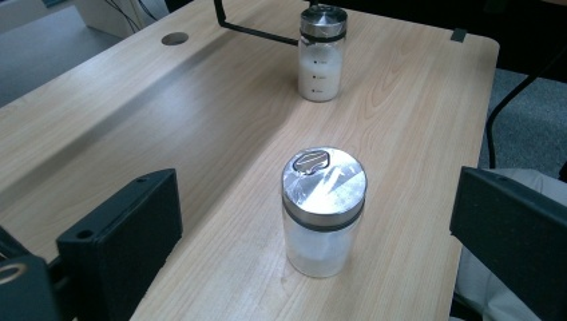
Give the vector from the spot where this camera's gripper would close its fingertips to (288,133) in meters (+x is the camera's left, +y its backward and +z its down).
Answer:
(0.004, -0.245, -0.042)

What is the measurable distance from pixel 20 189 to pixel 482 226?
0.413m

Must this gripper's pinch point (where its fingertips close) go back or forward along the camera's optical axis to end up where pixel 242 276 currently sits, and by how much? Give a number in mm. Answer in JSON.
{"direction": "forward", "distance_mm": 131}

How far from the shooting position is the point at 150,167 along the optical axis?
327 millimetres

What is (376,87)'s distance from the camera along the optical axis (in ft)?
1.371

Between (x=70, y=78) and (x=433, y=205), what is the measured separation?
1.765ft

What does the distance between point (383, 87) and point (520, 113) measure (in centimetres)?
123.4

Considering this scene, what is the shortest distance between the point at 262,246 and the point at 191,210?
0.082m

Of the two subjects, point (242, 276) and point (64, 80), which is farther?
point (64, 80)

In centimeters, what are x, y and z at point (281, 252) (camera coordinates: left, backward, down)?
(0.2, -25.9, 8.1)

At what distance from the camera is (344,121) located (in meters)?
0.373

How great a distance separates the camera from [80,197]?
30.3 cm

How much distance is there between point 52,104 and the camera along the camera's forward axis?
1.342ft

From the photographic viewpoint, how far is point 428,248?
26.0cm

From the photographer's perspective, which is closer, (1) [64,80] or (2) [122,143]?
(2) [122,143]

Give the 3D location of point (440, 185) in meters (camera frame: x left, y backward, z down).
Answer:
(-0.166, -0.305, 0.026)

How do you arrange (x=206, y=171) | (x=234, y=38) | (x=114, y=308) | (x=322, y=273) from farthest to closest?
(x=234, y=38)
(x=206, y=171)
(x=322, y=273)
(x=114, y=308)

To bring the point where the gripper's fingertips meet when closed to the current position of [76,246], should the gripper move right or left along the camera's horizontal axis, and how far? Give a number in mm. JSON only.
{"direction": "left", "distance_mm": 50}

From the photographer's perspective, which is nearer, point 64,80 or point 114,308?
point 114,308

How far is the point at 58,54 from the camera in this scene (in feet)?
6.493

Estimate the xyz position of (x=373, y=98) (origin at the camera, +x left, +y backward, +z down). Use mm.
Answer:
(-125, -402, -87)

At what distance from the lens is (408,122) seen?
36.8 cm

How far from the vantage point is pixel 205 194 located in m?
0.301

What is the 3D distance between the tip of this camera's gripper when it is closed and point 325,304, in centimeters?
16.0

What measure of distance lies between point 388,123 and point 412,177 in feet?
0.281

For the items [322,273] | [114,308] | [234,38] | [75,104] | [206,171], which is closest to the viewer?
[114,308]

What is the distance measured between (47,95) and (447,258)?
0.550 metres
